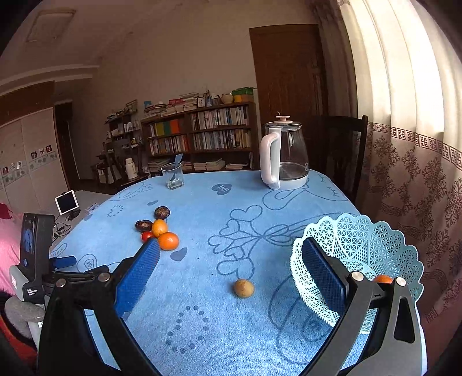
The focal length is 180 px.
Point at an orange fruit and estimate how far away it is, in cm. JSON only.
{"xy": [169, 240], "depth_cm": 30.4}
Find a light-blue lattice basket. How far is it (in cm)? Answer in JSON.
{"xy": [371, 248], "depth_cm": 21.6}
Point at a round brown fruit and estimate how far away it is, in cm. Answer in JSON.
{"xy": [242, 287], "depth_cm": 20.5}
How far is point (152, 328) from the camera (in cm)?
16.1
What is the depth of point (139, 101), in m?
2.33
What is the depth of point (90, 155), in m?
3.25
